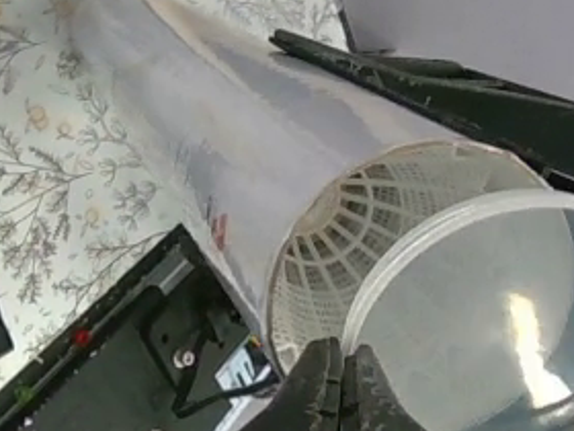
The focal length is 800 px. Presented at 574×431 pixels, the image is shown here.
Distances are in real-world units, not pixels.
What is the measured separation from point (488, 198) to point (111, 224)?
405mm

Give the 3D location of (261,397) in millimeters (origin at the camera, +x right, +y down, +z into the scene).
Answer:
(-19, 143, 625)

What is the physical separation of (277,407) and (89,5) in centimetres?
38.3

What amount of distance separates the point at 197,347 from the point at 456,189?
436 millimetres

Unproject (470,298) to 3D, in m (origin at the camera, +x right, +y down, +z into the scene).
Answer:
(0.038, 0.017, 0.161)

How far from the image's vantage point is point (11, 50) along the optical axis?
1.509ft

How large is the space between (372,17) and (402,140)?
65.0cm

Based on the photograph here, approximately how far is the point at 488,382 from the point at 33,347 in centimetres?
36.0

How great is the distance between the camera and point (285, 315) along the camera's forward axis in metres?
0.16

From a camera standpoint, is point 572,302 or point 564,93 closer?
point 572,302

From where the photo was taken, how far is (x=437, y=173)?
5.86 inches

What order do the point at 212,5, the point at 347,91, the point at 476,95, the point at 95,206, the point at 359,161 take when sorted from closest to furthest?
the point at 359,161, the point at 347,91, the point at 476,95, the point at 95,206, the point at 212,5

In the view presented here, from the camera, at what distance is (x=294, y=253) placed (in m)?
0.16

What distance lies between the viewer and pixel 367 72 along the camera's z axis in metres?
0.23

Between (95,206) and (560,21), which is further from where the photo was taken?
(560,21)

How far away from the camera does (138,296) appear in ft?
1.74

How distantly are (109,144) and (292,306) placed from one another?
1.244 ft

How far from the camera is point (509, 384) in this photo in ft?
0.53

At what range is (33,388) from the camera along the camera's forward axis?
46.9cm

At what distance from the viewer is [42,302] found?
1.552 ft

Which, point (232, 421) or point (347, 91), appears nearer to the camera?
point (347, 91)

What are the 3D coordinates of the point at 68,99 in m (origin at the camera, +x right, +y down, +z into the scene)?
(-0.129, -0.068, 0.489)

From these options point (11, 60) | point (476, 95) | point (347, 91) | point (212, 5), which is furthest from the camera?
point (212, 5)
